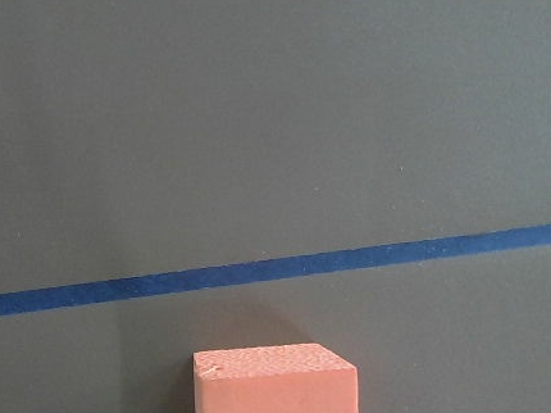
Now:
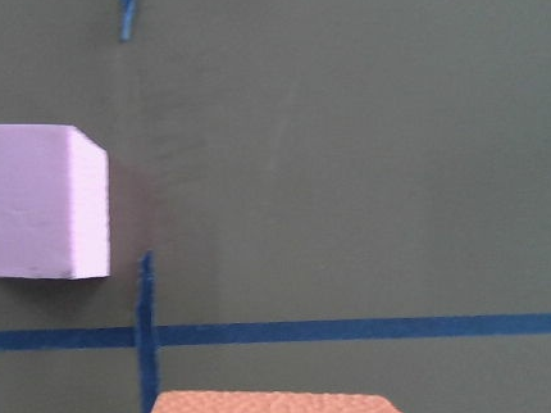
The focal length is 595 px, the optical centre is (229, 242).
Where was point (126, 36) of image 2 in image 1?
out of view
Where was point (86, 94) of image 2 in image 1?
out of view
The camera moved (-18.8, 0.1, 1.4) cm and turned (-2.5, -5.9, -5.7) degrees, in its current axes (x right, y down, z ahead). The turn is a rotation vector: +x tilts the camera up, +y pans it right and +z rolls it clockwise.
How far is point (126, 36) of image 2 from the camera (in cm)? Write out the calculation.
In image 1: out of view, so can't triangulate
Depth by eye: about 25.6 cm
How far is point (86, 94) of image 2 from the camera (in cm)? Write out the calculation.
In image 1: out of view, so can't triangulate
Depth by eye: about 25.7 cm
